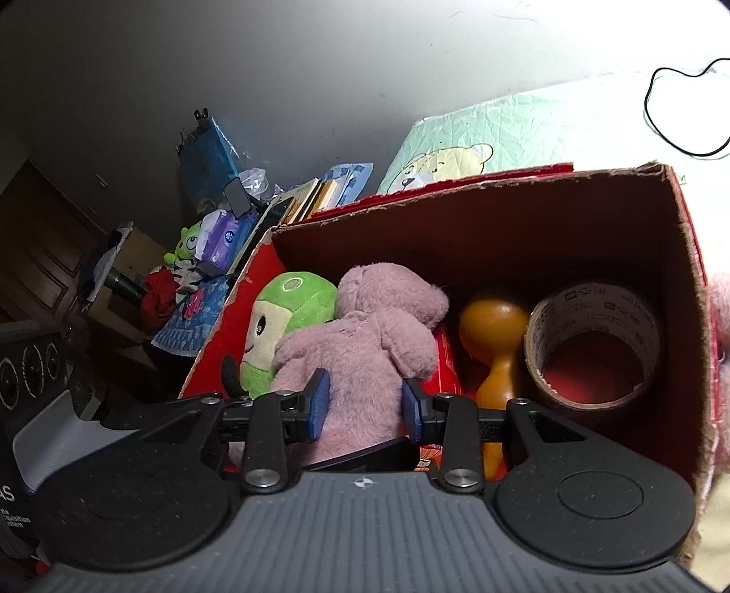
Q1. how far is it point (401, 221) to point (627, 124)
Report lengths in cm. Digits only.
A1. 33.8

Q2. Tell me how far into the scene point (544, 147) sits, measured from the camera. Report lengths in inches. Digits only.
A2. 13.4

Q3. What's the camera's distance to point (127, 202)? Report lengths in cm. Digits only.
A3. 128.8

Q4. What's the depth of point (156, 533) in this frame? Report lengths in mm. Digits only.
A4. 35

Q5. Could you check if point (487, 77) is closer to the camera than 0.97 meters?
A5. Yes.

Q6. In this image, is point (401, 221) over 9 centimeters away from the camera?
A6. Yes.

